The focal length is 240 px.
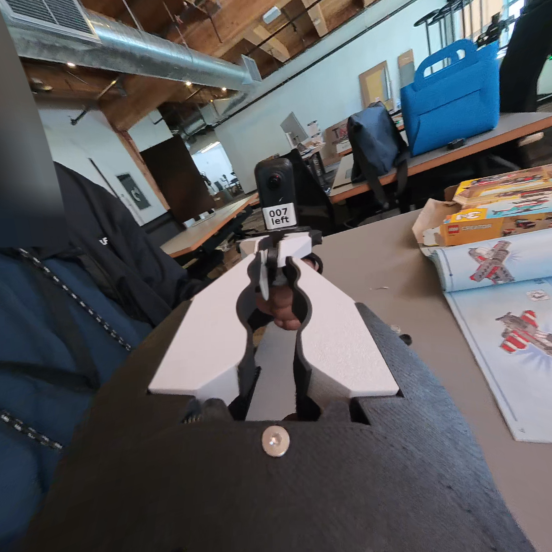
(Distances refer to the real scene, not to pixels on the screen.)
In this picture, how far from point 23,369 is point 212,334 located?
0.842ft

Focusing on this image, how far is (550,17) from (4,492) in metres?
1.761

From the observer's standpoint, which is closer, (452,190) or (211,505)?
(211,505)

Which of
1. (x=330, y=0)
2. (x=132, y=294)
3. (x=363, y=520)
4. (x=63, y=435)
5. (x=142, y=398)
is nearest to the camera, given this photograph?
(x=363, y=520)

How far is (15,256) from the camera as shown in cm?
24.9

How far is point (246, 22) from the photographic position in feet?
12.143

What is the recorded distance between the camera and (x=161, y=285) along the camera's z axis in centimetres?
42.2

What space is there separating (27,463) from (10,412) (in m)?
0.044

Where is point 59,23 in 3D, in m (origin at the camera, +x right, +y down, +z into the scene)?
(-1.644, -1.918, 1.824)

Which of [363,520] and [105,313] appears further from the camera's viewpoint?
[105,313]

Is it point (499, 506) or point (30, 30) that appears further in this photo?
point (30, 30)

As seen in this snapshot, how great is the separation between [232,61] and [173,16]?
1.888 meters

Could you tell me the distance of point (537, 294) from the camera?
10.84 inches

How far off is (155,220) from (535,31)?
2719 mm

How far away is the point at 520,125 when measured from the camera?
2.667ft

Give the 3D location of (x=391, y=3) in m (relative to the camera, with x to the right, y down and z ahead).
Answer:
(2.379, -5.589, 4.909)

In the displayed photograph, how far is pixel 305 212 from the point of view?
5.926 ft

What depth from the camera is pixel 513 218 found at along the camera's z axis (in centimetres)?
34.6

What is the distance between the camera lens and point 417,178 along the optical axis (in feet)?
3.248

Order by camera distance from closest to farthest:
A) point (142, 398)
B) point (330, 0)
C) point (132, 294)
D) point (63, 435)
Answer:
point (142, 398)
point (63, 435)
point (132, 294)
point (330, 0)

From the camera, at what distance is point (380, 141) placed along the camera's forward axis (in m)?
0.992

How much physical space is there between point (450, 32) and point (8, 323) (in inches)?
291.93

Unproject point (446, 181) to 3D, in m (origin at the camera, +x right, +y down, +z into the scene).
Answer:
(0.742, -0.410, 1.033)
